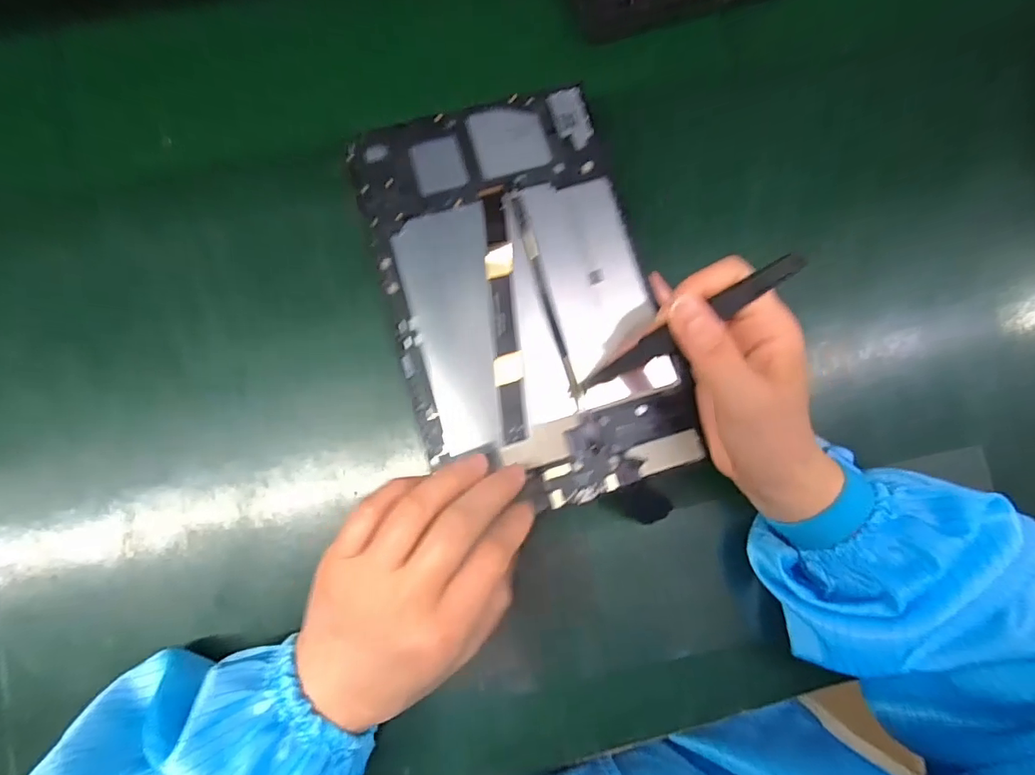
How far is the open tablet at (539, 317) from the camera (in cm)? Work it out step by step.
Opposite edges: (522, 96), (636, 520)
True size ≈ 25.4 cm
Size in pixels = √((636 - 522)² + (520 - 96)²) = 439 px
Focal length ≈ 510 px
Distance = focal length · true size / size in pixels = 510 · 25.4 / 439 = 29.5 cm
